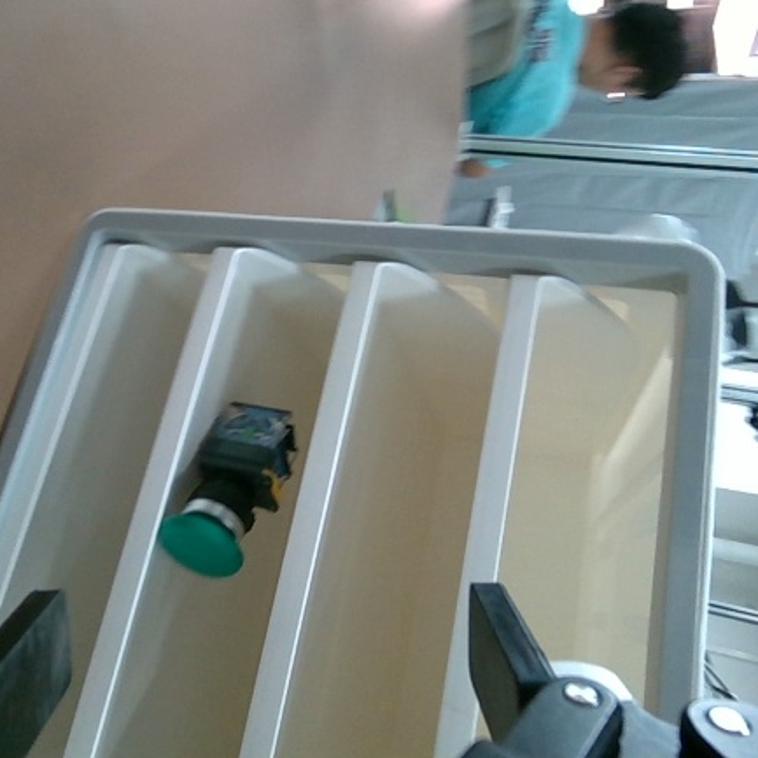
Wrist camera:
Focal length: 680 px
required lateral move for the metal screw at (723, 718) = Right.
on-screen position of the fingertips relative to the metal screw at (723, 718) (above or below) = Above.
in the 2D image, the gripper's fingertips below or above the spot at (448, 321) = Below.
